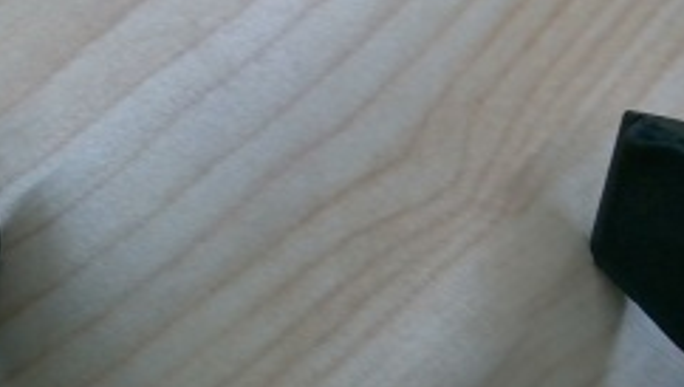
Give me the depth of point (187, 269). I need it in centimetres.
9.2

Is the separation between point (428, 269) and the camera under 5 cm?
no

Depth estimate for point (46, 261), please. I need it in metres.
0.089

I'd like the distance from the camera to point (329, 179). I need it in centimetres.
10.0

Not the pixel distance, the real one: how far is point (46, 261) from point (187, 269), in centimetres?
2.2

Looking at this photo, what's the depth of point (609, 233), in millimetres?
91

